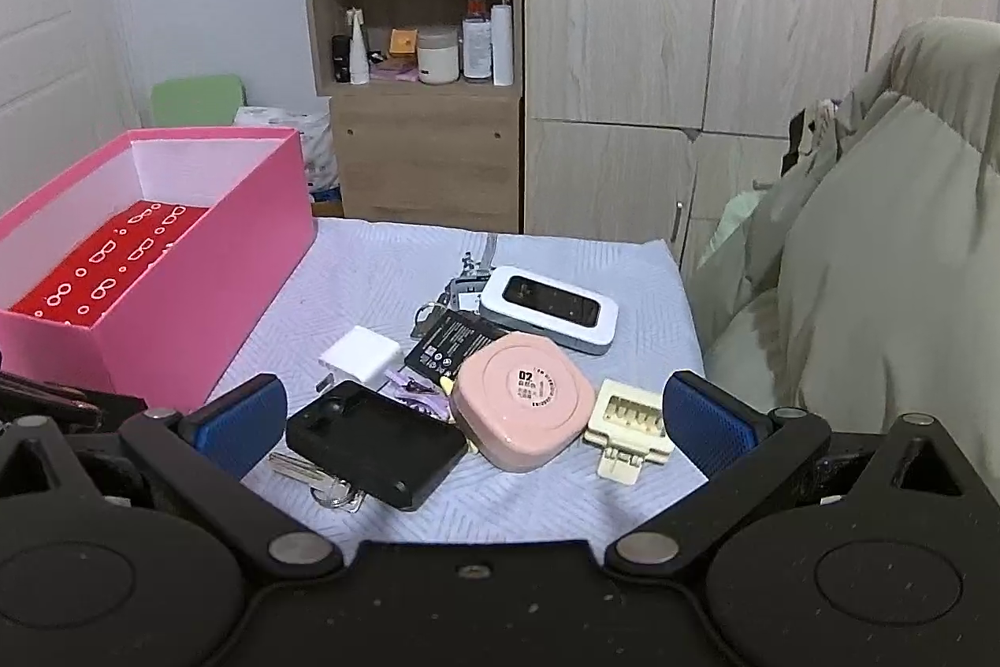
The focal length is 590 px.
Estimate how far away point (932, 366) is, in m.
0.20
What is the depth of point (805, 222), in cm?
35.9
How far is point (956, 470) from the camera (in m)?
0.06
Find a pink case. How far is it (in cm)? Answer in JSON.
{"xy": [525, 400], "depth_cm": 31.1}
